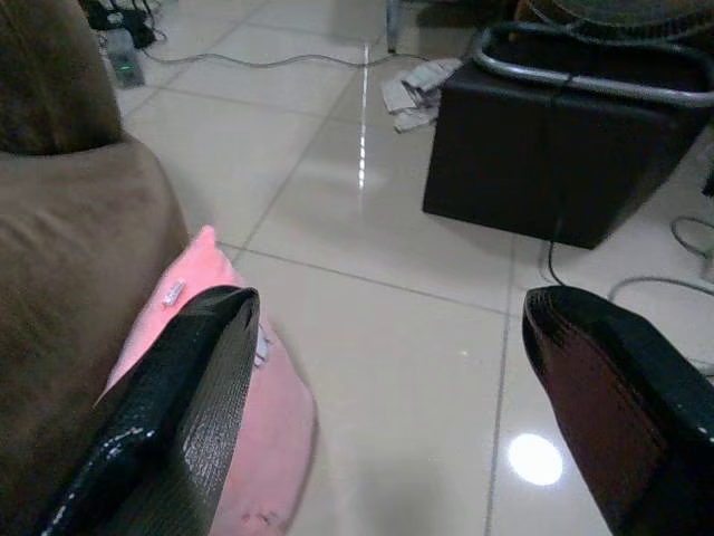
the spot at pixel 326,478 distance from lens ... 0.666 meters
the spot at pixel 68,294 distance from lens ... 0.442 meters
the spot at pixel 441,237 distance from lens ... 0.988 meters
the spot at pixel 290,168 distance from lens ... 1.144 meters
